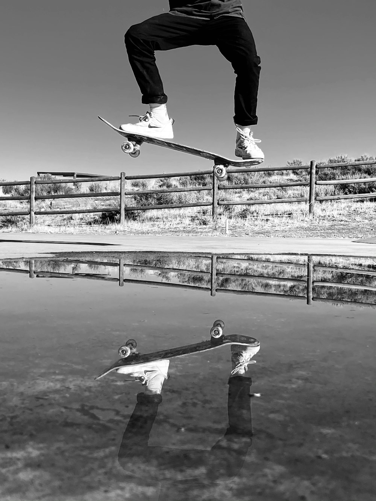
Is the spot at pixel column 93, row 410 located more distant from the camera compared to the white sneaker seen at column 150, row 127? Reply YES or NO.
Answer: NO
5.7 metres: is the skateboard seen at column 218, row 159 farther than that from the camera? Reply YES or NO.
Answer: NO
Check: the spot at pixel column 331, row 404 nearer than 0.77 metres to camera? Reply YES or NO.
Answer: NO
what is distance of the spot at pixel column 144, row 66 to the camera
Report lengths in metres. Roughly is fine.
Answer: 3.1 metres.
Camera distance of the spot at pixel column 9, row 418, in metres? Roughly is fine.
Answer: About 1.5 metres.
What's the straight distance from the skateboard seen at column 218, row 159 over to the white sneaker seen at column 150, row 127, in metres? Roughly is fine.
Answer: My estimate is 0.5 metres.
